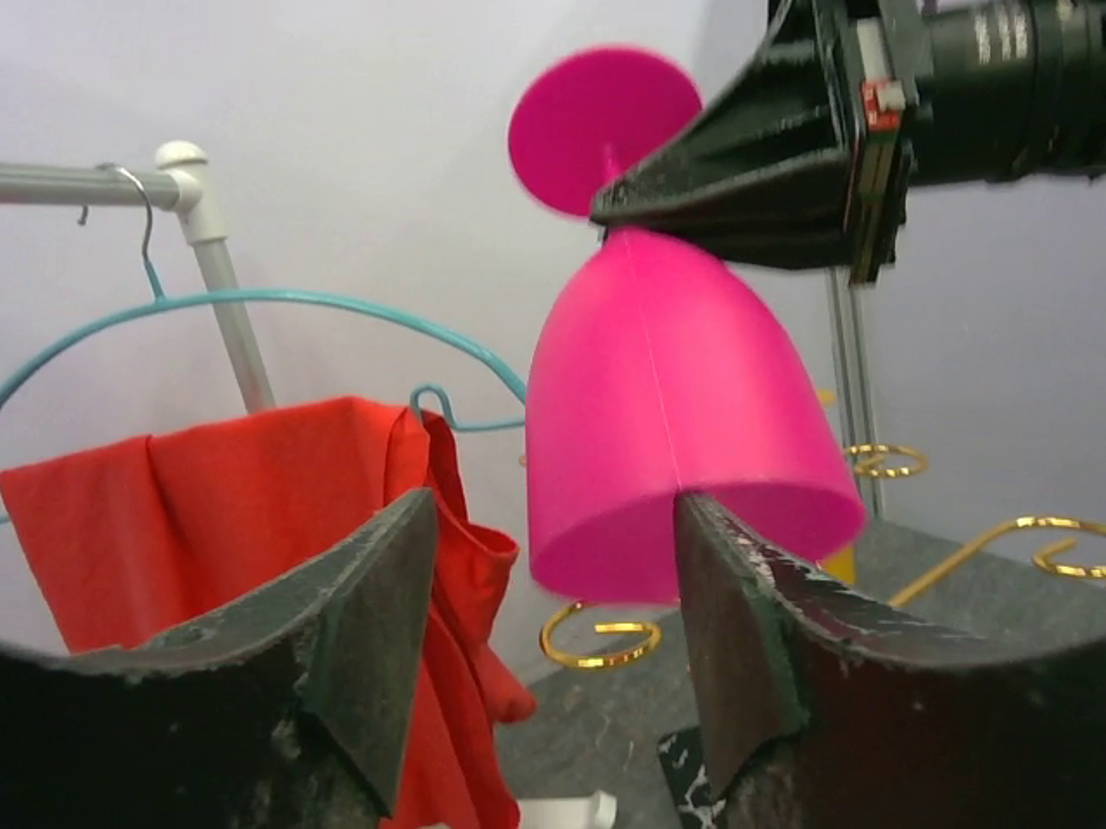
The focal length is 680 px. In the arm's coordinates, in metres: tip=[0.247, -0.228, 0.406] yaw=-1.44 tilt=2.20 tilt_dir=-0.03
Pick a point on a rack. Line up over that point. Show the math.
Rack: pixel (182, 190)
Spot straight below the gripper: (557, 521)
Gap right in the picture ≈ -0.212 m
Gap up in the picture ≈ 0.305 m
Picture right, in the arm's axes = (cos(yaw), sin(yaw)) = (cos(-1.44), sin(-1.44)) = (0.130, -0.991)
Picture up, in the arm's axes = (-sin(yaw), cos(yaw)) = (0.991, 0.130)
Move = gap right * picture right + gap up * picture up = -0.212 * (0.130, -0.991) + 0.305 * (0.991, 0.130) = (0.275, 0.250) m
Target = tip + move = (0.247, -0.228) + (0.275, 0.250) = (0.522, 0.022) m
Distance to move = sqrt(0.275^2 + 0.250^2) = 0.372 m
Lined up before moving (within 0.02 m)? 0.372 >= 0.02, so no
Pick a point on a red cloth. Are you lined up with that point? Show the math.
Red cloth: pixel (144, 531)
Spot straight below the gripper: (557, 521)
Gap right in the picture ≈ -0.266 m
Gap up in the picture ≈ 0.237 m
Picture right, in the arm's axes = (cos(yaw), sin(yaw)) = (cos(-1.44), sin(-1.44)) = (0.130, -0.991)
Picture up, in the arm's axes = (-sin(yaw), cos(yaw)) = (0.991, 0.130)
Move = gap right * picture right + gap up * picture up = -0.266 * (0.130, -0.991) + 0.237 * (0.991, 0.130) = (0.200, 0.294) m
Target = tip + move = (0.247, -0.228) + (0.200, 0.294) = (0.447, 0.066) m
Distance to move = sqrt(0.200^2 + 0.294^2) = 0.356 m
Lined up (within 0.02 m)? 0.356 >= 0.02, so no
